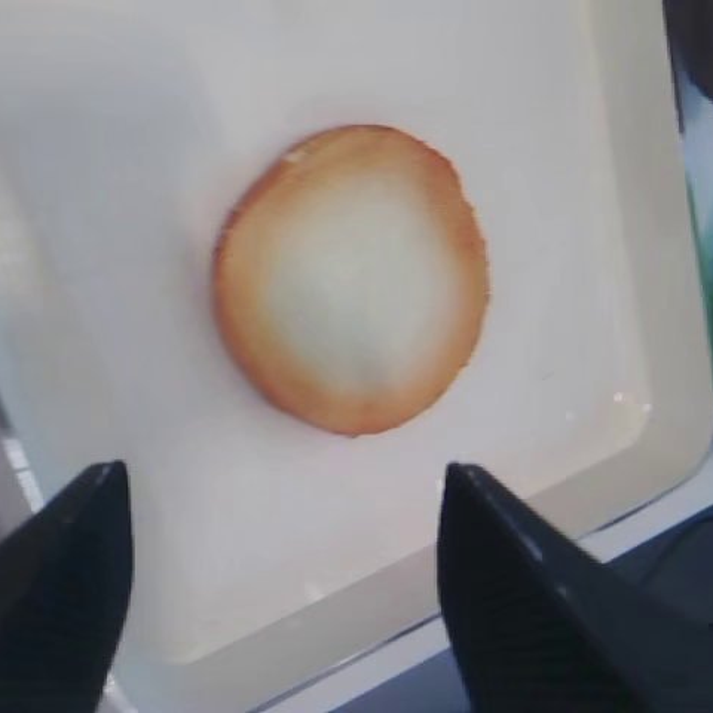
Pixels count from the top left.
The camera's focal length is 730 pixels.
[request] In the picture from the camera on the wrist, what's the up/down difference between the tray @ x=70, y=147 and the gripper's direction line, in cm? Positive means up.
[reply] 4.1
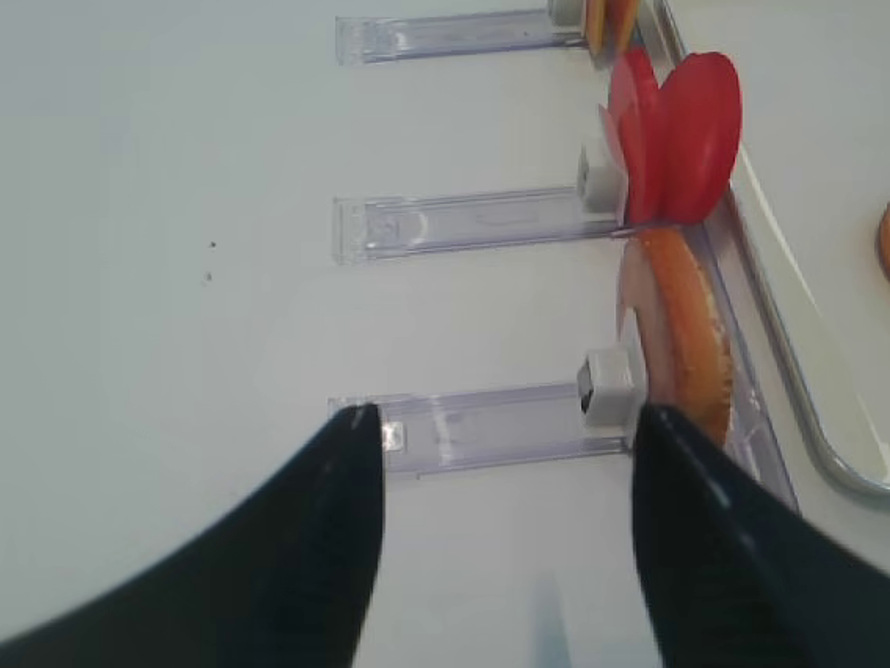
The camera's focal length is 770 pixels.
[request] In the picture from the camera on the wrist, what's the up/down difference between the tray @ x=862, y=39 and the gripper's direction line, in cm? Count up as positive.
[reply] 2.0
